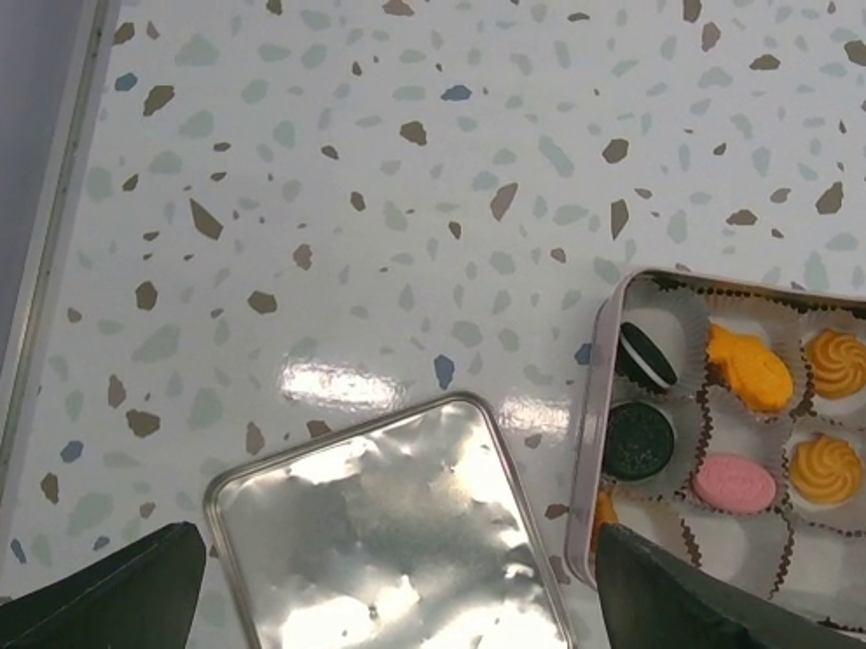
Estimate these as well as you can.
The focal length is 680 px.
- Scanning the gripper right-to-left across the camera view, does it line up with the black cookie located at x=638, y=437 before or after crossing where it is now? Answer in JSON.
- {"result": "before"}
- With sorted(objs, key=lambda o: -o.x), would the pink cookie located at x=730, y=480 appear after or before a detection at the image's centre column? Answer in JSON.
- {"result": "before"}
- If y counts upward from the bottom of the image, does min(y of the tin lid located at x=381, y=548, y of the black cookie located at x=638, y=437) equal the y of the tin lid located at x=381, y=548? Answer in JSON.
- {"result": "yes"}
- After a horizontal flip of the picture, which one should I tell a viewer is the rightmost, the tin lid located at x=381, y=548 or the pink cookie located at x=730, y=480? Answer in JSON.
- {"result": "the tin lid"}
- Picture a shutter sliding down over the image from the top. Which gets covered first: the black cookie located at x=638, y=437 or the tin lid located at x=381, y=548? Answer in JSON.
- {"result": "the black cookie"}
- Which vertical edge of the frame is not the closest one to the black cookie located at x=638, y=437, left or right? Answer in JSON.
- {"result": "left"}
